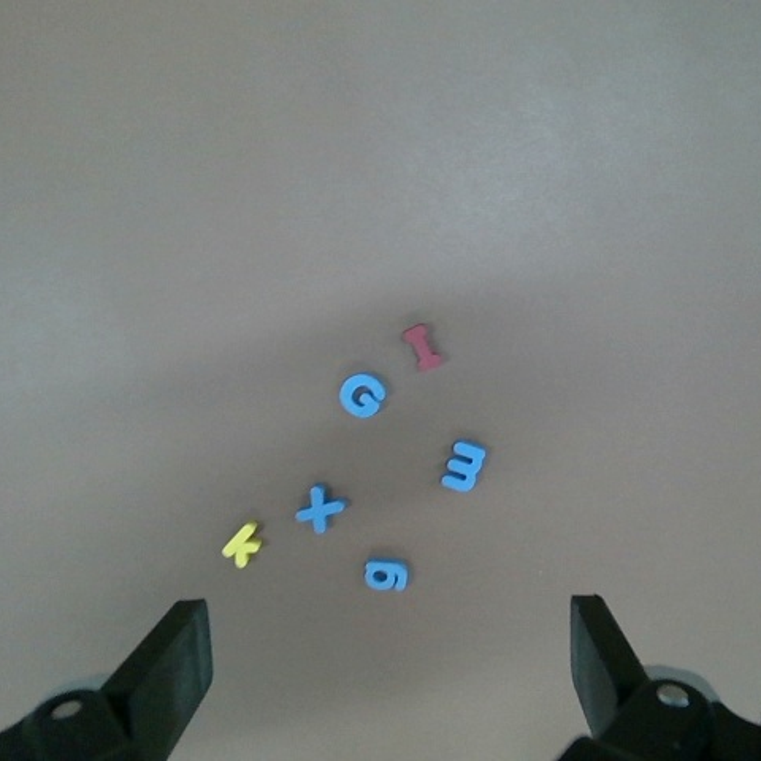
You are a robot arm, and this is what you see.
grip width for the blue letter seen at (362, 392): 3.1 cm.
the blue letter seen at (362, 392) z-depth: 45.6 cm.
